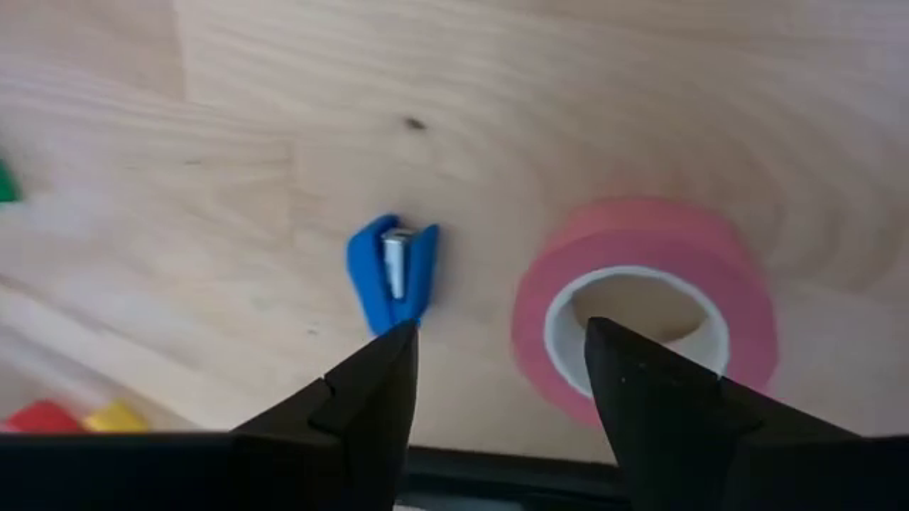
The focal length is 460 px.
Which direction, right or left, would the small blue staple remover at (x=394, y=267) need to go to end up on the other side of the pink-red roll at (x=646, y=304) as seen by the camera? Right.
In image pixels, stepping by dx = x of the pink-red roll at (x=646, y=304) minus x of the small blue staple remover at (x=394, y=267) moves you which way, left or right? Right.
